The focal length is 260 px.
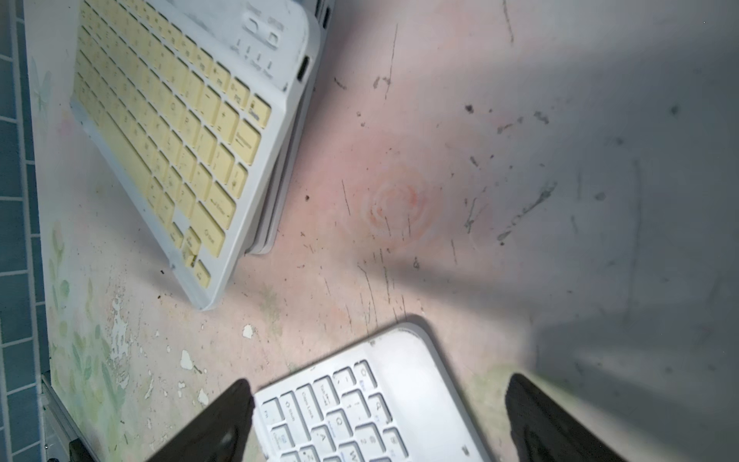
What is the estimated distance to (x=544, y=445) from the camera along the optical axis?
0.074m

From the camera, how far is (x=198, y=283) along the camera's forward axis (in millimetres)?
145

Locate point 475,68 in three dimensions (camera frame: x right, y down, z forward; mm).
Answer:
(42, -65, 106)

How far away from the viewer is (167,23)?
144 mm

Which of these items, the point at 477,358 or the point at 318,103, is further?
the point at 318,103

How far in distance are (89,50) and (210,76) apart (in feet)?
0.524

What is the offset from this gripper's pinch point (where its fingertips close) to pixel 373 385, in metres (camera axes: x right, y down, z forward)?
(0.000, 0.022, 0.043)

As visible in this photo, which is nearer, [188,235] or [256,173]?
[256,173]

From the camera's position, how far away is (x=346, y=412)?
0.150 metres

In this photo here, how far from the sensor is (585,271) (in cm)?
9.3

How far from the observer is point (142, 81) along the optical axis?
161 mm

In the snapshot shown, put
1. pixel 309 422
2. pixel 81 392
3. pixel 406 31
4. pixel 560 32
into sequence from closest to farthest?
pixel 560 32 → pixel 406 31 → pixel 309 422 → pixel 81 392

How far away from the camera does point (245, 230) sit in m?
0.129

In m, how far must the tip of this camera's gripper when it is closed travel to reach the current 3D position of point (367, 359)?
0.045

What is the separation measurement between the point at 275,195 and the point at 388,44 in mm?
96

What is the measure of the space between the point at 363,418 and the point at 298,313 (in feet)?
0.222

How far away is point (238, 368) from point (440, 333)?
0.542 feet

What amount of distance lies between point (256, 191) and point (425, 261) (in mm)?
84

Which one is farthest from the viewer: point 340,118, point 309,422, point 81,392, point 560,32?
point 81,392

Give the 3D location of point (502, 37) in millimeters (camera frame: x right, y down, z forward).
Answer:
(51, -73, 101)

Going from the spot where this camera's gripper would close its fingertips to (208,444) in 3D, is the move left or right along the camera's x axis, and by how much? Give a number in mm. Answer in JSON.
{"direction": "left", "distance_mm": 45}

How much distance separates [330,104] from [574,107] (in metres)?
0.109

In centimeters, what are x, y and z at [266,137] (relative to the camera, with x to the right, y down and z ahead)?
(-4.7, -4.2, 11.4)

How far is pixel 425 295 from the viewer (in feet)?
0.405

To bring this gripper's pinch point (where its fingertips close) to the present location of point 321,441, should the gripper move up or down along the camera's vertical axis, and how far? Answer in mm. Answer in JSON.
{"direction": "down", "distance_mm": 67}

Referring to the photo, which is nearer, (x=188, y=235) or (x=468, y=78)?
(x=468, y=78)

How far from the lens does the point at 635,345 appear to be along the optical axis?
88 mm
